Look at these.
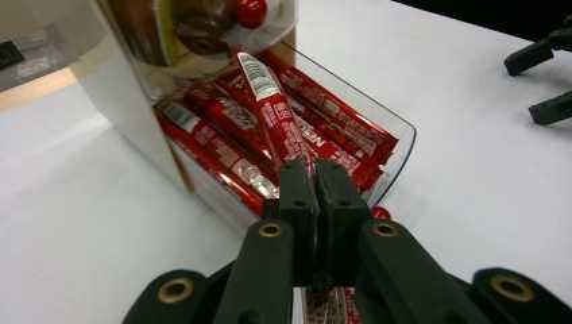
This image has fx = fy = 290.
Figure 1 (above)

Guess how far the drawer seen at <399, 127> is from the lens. 19.8 cm
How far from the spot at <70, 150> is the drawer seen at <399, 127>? 29.9 cm
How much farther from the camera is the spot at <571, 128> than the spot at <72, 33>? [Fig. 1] 10.9 cm
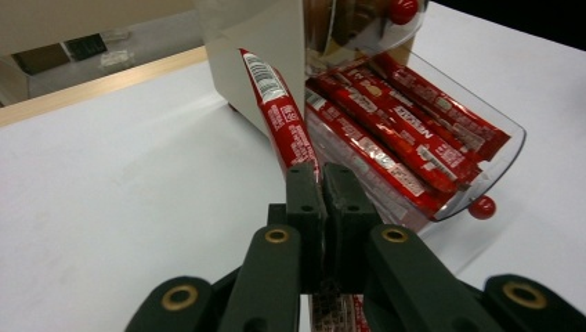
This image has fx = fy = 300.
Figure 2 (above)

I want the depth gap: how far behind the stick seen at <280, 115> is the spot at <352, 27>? 5.3 cm
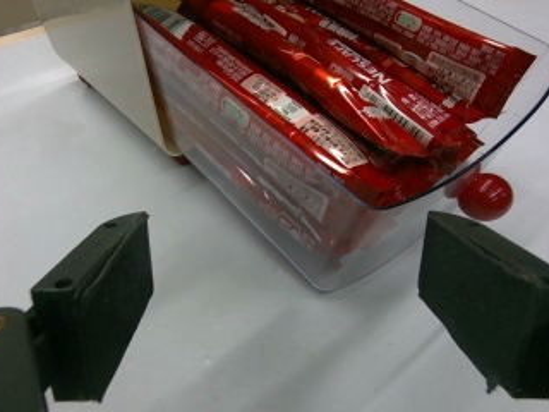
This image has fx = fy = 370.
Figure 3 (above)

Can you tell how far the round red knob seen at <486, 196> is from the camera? 13.2 cm
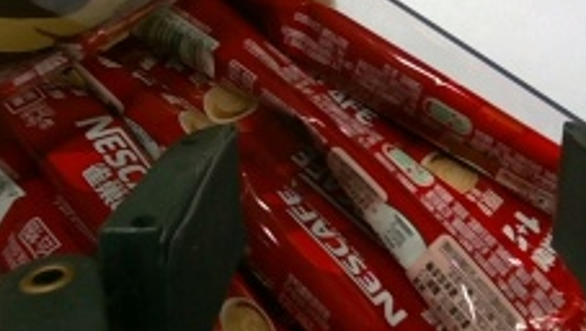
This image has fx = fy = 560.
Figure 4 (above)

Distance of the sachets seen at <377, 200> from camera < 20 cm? yep
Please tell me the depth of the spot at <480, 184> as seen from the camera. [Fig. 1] 24.1 cm
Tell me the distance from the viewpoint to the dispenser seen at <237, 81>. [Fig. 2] 28.0 cm
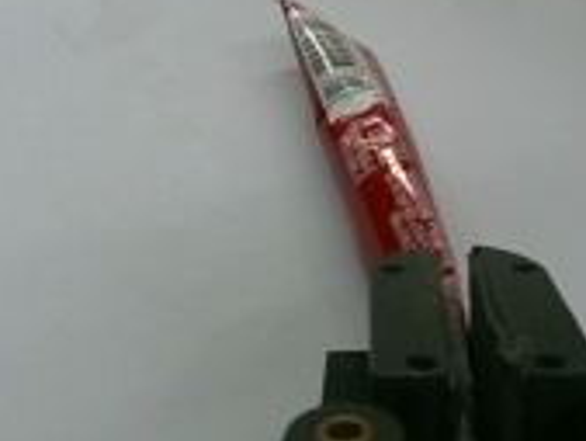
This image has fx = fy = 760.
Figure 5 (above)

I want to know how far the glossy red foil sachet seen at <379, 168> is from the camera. 12.7 cm
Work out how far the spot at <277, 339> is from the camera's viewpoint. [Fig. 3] 13.4 cm
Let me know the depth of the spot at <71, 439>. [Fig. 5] 12.3 cm
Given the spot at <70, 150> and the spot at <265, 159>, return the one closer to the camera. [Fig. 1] the spot at <265, 159>
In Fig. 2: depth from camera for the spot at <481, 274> 20.8 cm
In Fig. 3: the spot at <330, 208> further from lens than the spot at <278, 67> nope
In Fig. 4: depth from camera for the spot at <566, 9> 24.0 cm
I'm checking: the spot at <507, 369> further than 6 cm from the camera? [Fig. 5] yep
